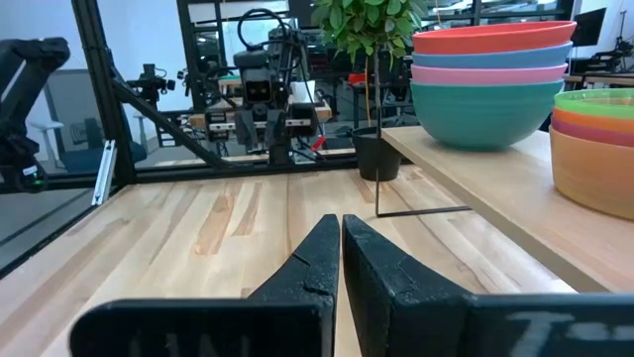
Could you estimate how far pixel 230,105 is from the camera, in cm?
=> It's about 55.5 centimetres away.
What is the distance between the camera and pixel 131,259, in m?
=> It's roughly 0.451 metres from the lens.
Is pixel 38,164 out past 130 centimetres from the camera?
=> no
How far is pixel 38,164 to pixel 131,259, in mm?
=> About 533 millimetres apart.
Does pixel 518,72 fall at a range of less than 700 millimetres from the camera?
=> yes
